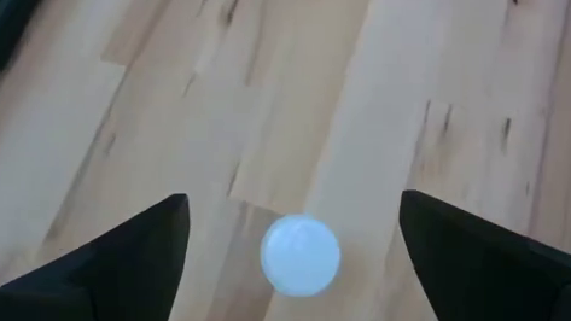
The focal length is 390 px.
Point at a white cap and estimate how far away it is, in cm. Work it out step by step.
Location: (298, 247)
Edges: (300, 215), (300, 296)
Apparent size = 296 - 215 = 81 px
Physical size ~ 2.5 cm
Distance from the camera = focal length * physical size / apparent size = 390 * 2.5 / 81 = 12.0 cm
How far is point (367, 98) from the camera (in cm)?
20.5
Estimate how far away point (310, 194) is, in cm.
19.4
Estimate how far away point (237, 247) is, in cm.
19.3
